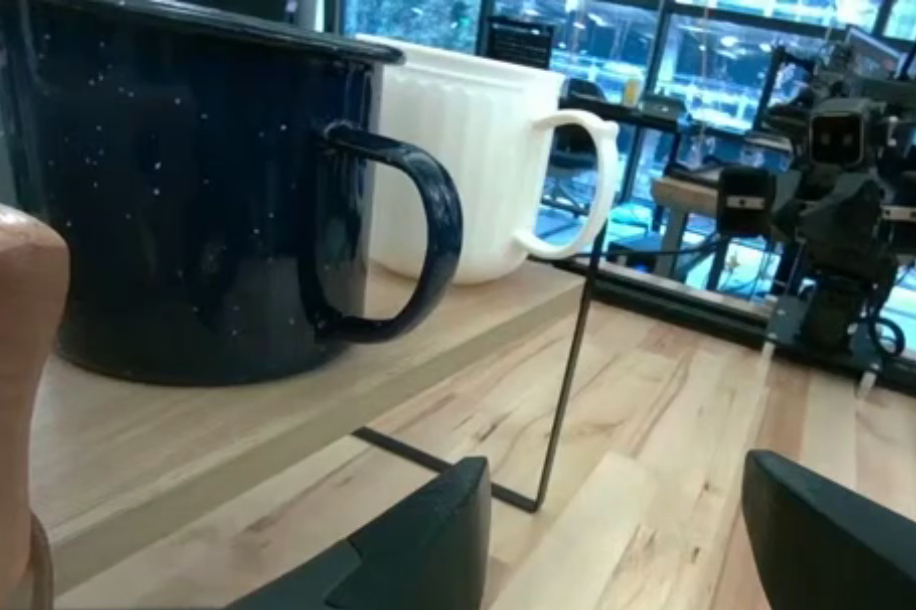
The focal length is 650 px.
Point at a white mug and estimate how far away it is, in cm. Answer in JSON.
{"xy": [470, 107], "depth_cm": 24.6}
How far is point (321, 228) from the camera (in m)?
0.170
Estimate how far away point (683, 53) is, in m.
3.825
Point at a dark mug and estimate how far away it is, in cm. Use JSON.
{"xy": [192, 109], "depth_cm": 14.0}
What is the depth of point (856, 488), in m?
0.497
